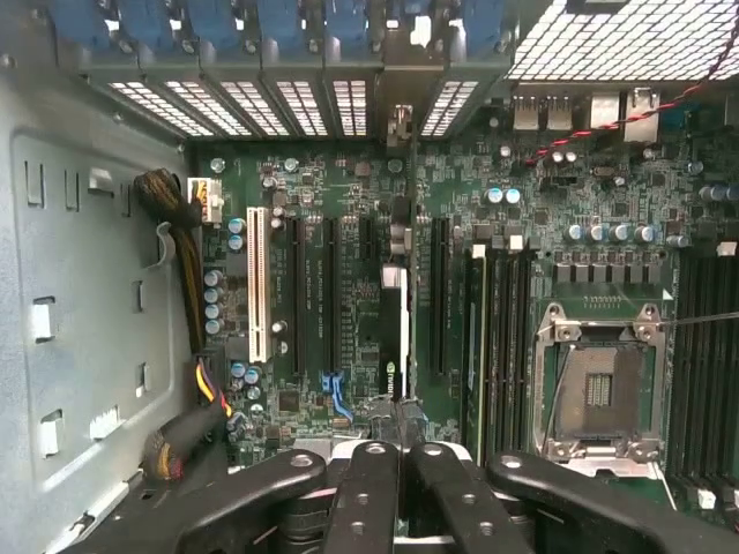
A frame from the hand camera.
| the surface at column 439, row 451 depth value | 4.4 inches |
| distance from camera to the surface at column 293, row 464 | 4.0 inches |
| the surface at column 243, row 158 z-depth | 10.1 inches |
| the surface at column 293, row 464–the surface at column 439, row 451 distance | 1.4 inches |
